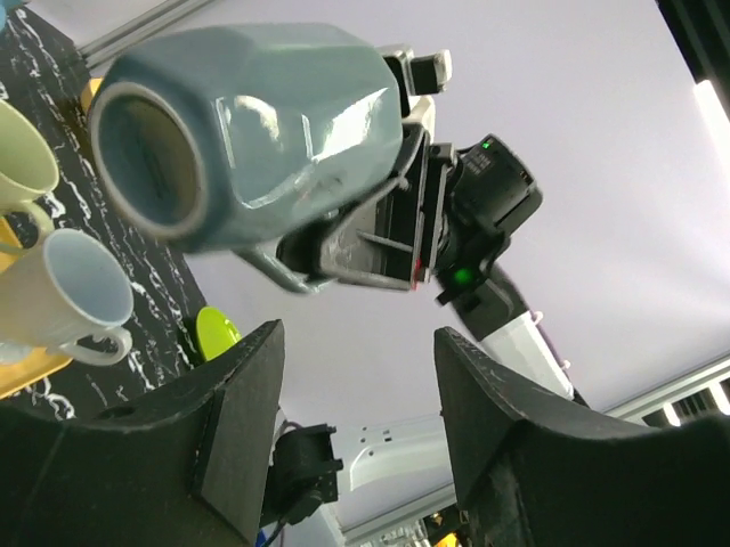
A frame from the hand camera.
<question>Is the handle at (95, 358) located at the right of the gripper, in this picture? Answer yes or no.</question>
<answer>no</answer>
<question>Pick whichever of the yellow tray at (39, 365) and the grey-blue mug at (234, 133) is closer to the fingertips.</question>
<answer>grey-blue mug</answer>
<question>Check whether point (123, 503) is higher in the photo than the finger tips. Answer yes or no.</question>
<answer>no</answer>
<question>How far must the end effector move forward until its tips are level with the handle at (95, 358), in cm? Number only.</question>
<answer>10.2</answer>
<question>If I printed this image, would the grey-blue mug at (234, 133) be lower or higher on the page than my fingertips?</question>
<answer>higher</answer>
